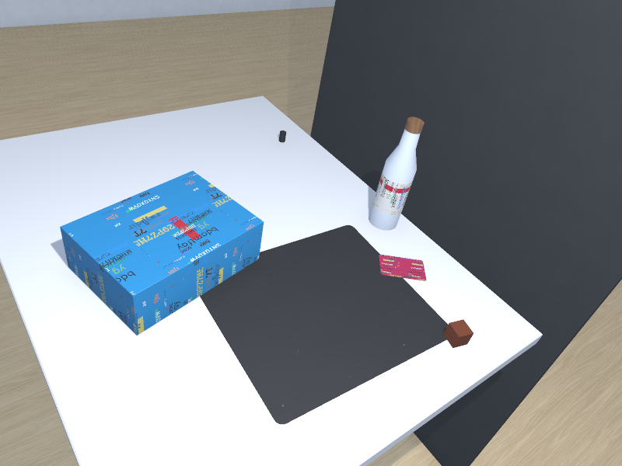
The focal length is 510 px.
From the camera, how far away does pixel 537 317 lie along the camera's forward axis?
1116 mm

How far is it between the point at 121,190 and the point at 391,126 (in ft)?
2.26

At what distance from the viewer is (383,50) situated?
125.2 centimetres

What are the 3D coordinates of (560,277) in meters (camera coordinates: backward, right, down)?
(-1.043, 0.516, 0.092)

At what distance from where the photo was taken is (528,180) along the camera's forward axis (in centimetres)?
103.8

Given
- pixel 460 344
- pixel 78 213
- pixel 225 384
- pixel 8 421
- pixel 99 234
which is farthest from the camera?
pixel 8 421

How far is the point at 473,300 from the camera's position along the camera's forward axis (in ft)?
2.98

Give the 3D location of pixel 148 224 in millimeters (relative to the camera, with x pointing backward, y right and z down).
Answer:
(-788, -253, -13)

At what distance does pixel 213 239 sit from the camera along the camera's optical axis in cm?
78.7

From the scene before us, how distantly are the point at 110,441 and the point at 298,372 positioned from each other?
0.26 m

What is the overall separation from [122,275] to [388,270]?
463mm

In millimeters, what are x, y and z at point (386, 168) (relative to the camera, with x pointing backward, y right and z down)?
(-944, 142, -121)

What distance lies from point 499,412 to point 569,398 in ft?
2.32

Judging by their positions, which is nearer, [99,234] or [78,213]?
[99,234]

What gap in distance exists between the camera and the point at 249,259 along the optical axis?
87.3 cm

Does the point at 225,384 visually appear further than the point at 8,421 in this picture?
No

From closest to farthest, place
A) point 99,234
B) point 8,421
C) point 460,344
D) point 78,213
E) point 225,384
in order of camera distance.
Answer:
point 225,384
point 99,234
point 460,344
point 78,213
point 8,421

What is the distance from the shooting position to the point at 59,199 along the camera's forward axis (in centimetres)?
92.9

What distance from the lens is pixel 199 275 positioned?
2.550ft

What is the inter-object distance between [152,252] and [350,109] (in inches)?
33.10

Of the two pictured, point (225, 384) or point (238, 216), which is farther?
point (238, 216)

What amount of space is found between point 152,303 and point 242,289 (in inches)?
6.31

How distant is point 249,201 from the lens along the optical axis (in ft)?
3.34
